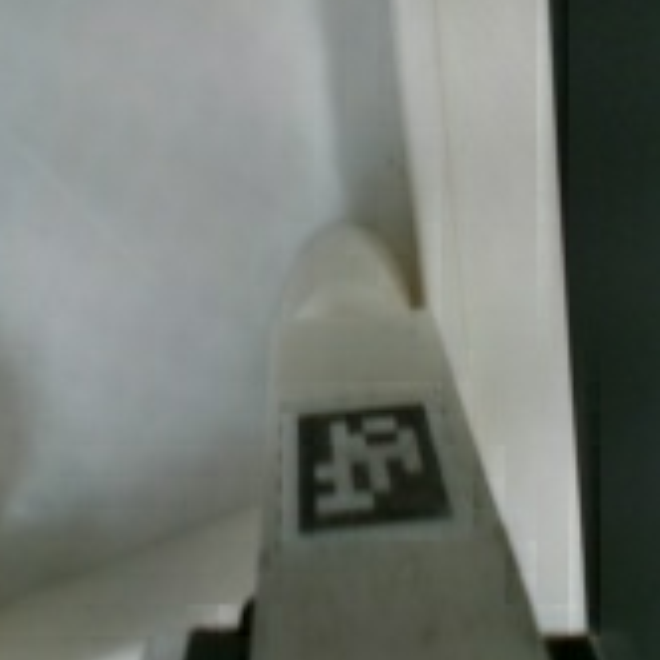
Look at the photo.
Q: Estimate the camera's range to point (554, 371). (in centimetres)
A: 13.0
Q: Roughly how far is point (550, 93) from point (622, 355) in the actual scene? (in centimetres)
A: 6.0
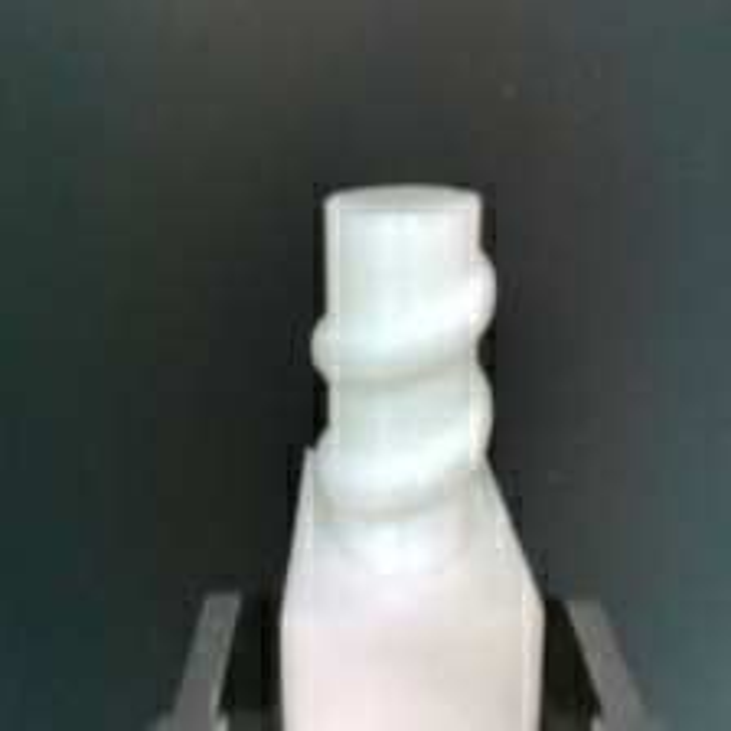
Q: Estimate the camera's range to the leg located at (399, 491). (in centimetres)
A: 6.8
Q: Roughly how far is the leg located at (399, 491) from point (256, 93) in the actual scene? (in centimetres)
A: 6.3
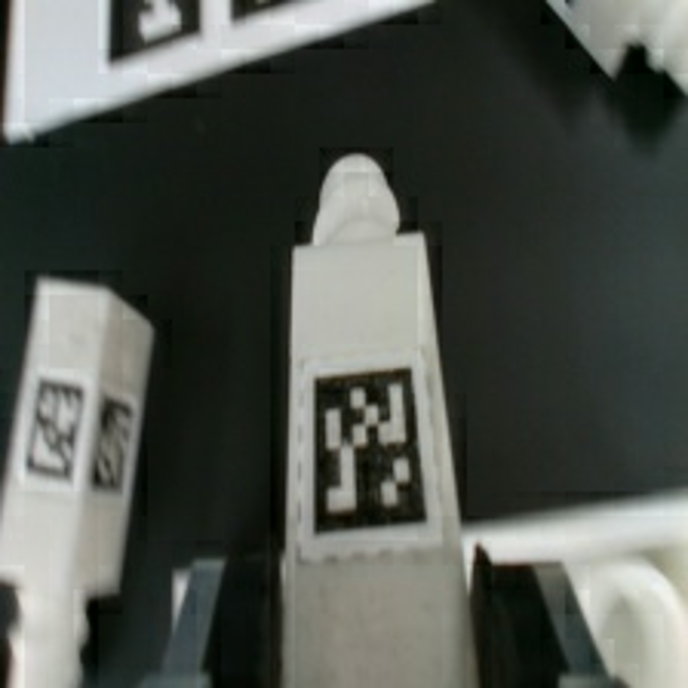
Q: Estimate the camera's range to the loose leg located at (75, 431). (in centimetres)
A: 17.5
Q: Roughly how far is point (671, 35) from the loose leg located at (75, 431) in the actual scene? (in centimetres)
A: 23.4
